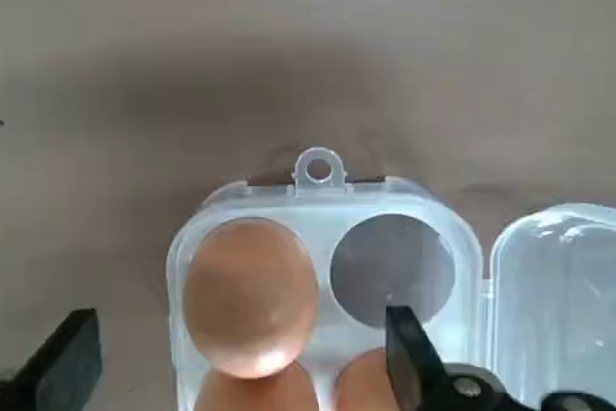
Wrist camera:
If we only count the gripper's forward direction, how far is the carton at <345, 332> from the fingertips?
~1 centimetre
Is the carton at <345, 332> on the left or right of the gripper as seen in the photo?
Right
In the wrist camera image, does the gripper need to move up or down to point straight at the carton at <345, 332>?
Down
